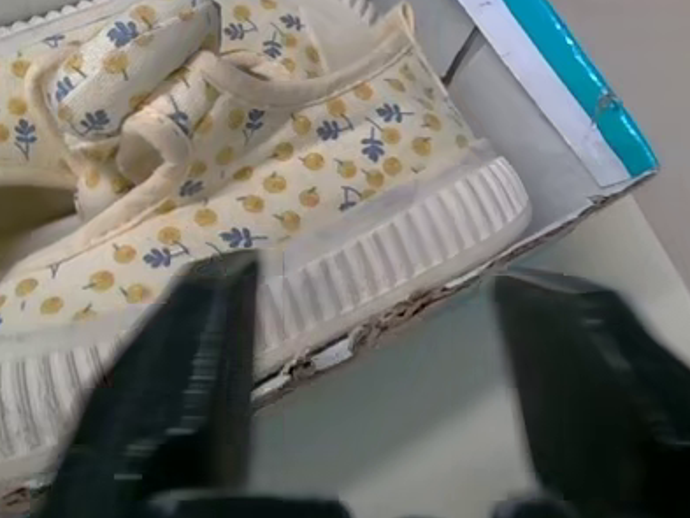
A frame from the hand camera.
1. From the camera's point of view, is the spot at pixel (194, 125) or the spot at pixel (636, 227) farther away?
The spot at pixel (636, 227), I'd say.
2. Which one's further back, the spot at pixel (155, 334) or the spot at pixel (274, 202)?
The spot at pixel (274, 202) is the farther one.
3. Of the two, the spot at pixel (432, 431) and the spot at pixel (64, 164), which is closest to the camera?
Pretty sure it's the spot at pixel (64, 164).
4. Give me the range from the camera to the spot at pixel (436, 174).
Around 7.3 inches.
